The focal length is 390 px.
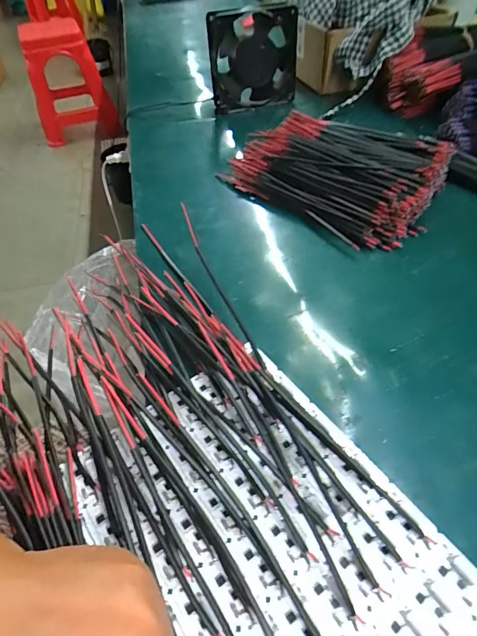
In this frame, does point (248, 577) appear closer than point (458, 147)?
Yes

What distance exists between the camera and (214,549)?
0.223m

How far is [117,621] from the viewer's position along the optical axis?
0.146 m

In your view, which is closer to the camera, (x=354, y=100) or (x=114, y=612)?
(x=114, y=612)

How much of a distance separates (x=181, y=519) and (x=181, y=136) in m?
0.475

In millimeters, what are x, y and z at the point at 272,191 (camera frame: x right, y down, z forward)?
(38, -142, 437)

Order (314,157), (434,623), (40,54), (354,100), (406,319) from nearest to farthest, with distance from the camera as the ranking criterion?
(434,623) → (406,319) → (314,157) → (354,100) → (40,54)

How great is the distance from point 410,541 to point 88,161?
199.3 centimetres

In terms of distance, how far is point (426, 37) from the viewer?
53.0 centimetres

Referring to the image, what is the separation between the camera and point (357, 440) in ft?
0.860

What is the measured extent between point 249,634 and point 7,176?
2.019 metres

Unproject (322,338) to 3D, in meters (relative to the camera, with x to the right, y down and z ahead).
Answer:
(0.069, 0.017, 0.319)

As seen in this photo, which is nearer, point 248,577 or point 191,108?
point 248,577

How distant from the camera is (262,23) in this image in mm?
515

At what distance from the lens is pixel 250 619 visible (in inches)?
7.98

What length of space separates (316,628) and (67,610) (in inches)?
4.95

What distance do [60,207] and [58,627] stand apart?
5.574 feet

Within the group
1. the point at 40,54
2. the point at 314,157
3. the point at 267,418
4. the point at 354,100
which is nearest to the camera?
the point at 267,418

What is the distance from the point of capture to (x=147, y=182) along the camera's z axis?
1.542ft

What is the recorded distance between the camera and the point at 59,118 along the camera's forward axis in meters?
1.916

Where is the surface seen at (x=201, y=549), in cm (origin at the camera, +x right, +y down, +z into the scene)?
(-2.1, 13.3, 22.4)

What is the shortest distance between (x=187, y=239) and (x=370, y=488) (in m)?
0.280

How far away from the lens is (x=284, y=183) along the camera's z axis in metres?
0.433
